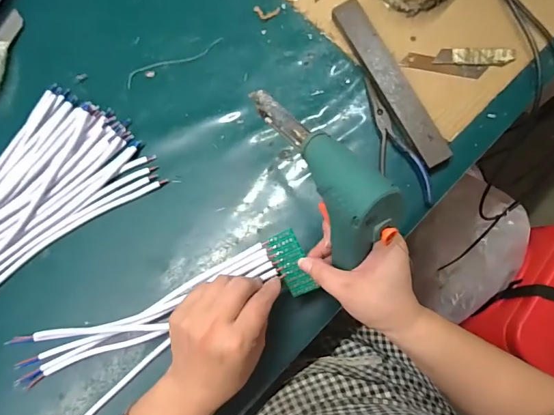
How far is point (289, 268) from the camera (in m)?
0.369
